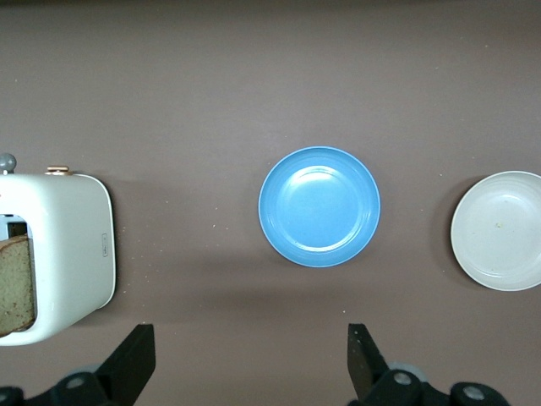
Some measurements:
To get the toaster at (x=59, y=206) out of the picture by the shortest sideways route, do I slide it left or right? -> left
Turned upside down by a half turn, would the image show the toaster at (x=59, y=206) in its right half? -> yes
